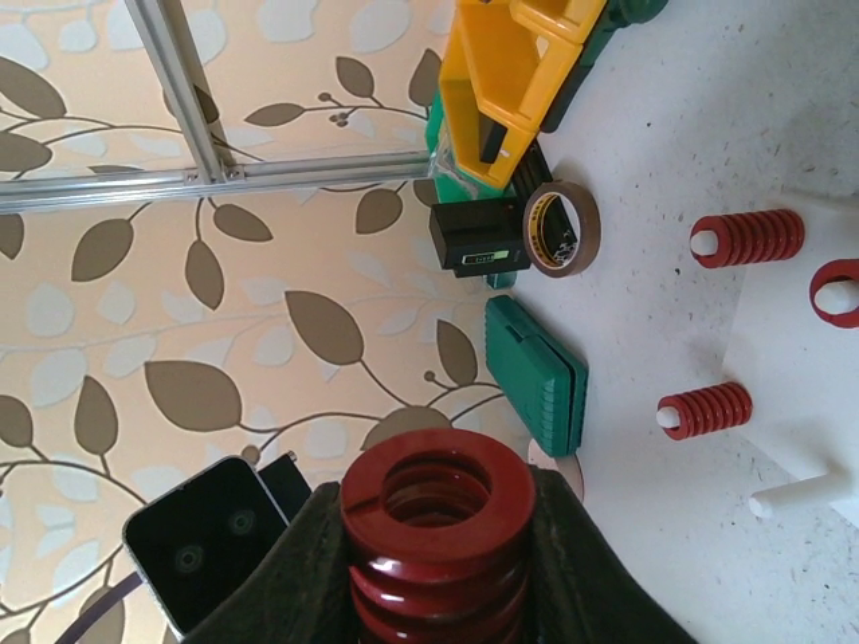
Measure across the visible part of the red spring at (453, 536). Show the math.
Physical size: about 2.6 cm
Endpoints: (349, 536), (528, 536)
Apparent size = 528 - 349 = 179 px
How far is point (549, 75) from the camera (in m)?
0.494
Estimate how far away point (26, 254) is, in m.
0.742
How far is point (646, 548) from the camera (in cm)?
50.0
